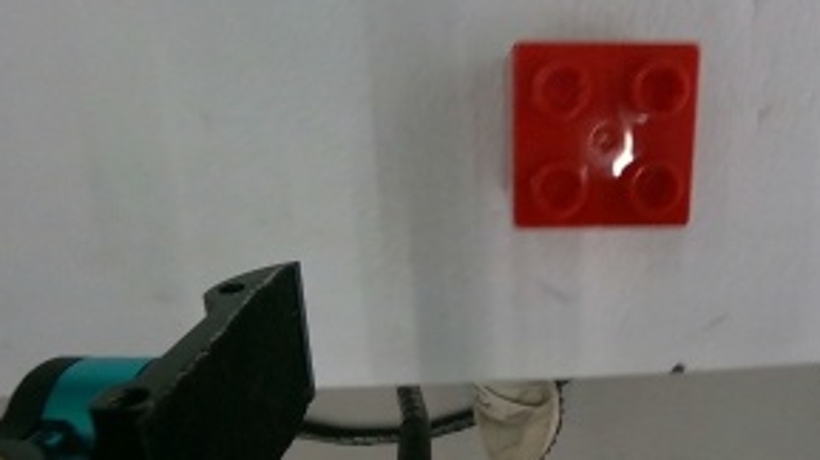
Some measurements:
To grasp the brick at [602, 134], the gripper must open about 3.1 cm.
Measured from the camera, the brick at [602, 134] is 10.7 cm away.
